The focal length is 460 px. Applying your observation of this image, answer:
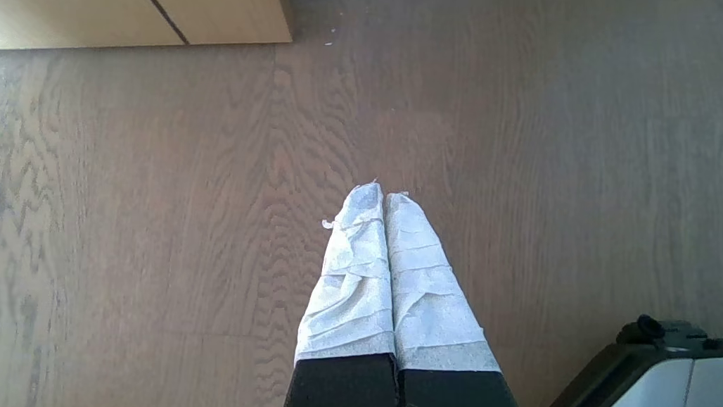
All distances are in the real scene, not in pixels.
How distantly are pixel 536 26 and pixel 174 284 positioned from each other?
644mm

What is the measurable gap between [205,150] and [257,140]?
79 millimetres

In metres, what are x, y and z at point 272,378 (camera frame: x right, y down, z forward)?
(-0.121, 0.238, 0.609)

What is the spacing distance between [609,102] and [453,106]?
220 mm

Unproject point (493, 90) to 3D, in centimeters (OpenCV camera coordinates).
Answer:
(18.9, -16.2, 67.8)

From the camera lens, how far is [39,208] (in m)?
0.648

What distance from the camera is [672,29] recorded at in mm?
695

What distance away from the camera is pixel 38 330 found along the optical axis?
0.619 m

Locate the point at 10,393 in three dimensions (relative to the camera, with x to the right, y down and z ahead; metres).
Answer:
(-0.494, 0.266, 0.603)

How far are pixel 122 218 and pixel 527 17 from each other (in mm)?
661

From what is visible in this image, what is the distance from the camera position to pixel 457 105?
67.3 centimetres

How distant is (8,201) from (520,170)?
0.749 metres

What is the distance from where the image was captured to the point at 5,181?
25.80 inches

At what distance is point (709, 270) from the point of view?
2.092 feet

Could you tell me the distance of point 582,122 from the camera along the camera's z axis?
67.1 cm

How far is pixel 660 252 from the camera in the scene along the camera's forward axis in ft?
2.103

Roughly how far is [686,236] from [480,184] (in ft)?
0.939

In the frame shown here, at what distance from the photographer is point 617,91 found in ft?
2.226
